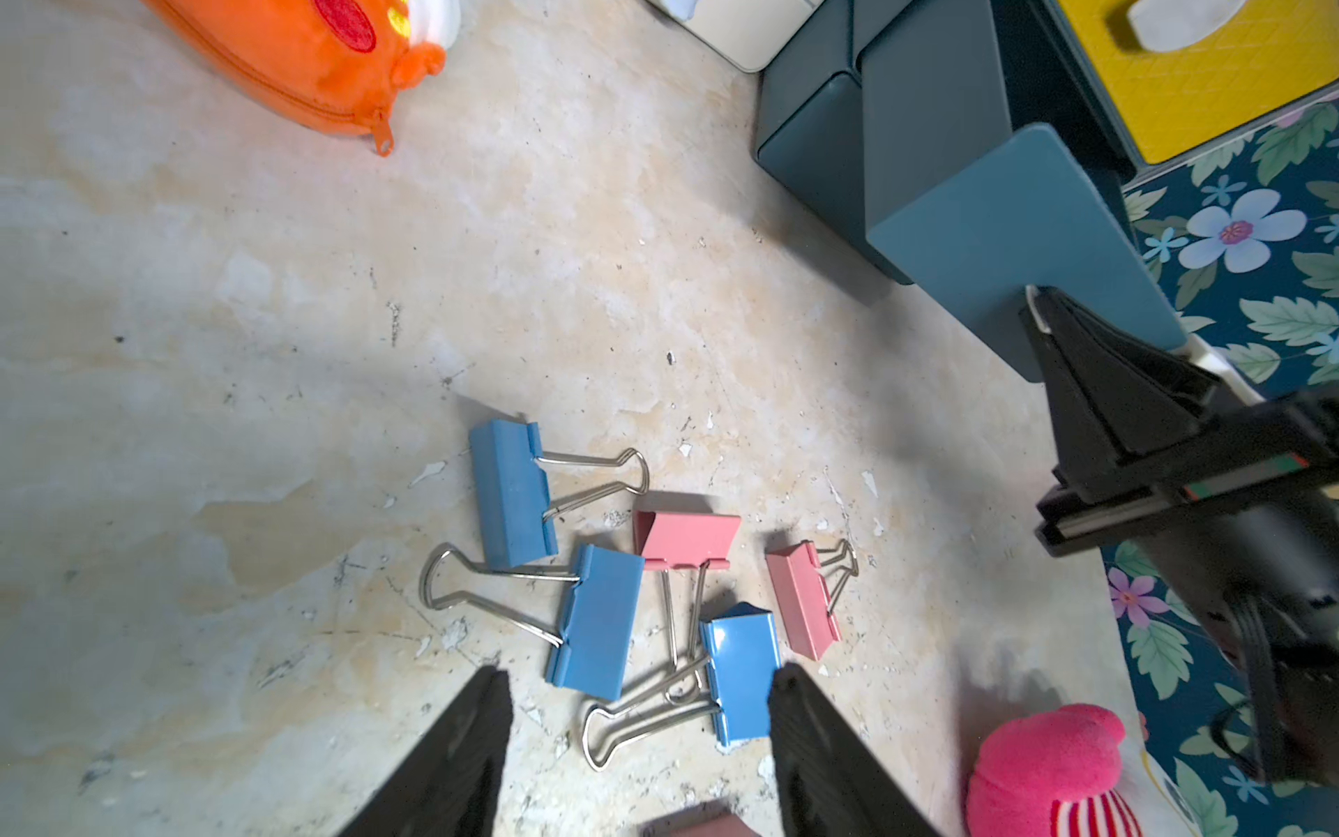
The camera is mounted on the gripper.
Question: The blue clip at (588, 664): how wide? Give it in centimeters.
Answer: 2.8 cm

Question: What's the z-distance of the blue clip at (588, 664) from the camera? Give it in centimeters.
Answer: 18.0 cm

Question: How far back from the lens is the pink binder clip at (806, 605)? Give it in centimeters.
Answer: 24.2 cm

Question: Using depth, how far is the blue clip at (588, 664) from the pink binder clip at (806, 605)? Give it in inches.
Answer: 4.8 in

